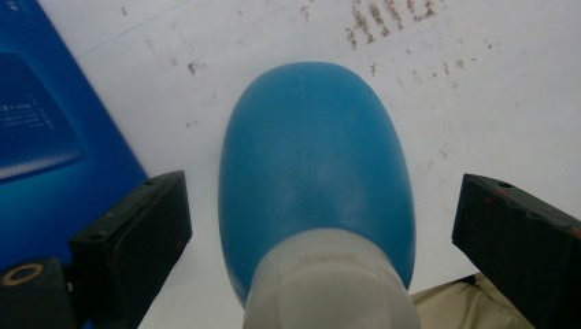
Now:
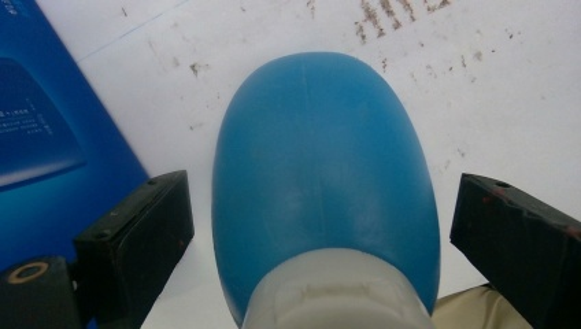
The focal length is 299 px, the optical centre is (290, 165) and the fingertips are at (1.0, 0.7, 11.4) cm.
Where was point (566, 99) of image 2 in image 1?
[539, 106]
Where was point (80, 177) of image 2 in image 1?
[79, 171]
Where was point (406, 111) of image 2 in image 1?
[390, 118]
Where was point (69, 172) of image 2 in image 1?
[68, 165]
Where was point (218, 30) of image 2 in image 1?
[215, 32]
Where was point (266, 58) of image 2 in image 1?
[263, 61]
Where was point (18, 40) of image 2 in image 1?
[20, 36]
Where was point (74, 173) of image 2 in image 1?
[74, 167]
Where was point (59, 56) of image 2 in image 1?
[58, 52]
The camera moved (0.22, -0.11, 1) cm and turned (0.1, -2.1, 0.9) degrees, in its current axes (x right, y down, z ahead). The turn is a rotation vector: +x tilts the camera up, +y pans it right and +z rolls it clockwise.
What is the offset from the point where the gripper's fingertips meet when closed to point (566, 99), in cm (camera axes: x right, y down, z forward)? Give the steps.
Match in image 1: (539, 106)
Lens distortion: small
Corrected for the turn = (539, 106) rotated by (-0.1, 2.1, -0.9) degrees = (557, 101)
Parallax in x = 557 - 566 = -9 px, too small to triangulate
Depth by eye ≈ 20.9 cm
Right of the camera ≈ 19.5 cm
Down from the camera ≈ -4.7 cm
Offset = (right, down, depth) - fingertips = (19.5, -4.7, 20.9) - (1.0, 0.7, 11.4) = (18.5, -5.4, 9.5) cm
Would closing now pinch that exact spot? no
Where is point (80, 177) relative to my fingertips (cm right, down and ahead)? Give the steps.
Match in image 1: (79, 171)
Lens distortion: small
Corrected for the turn = (79, 171) rotated by (-0.1, 2.1, -0.9) degrees = (95, 175)
Parallax in x = 95 - 80 = 15 px
Pixels from centre = 95 - 290 = -195 px
Depth = (focal length · move right - pixels from centre · move ahead) / parallax = (299 · 0.22 - (-195) · 1) / 15 = (65.78 - (-195)) / 15 = 260.78 / 15 = 17.4 cm
Right of the camera ≈ -12.4 cm
Down from the camera ≈ 0.7 cm
Offset = (right, down, depth) - fingertips = (-12.4, 0.7, 17.4) - (1.0, 0.7, 11.4) = (-13.4, 0.0, 6.0) cm
Would closing now pinch that exact spot? no
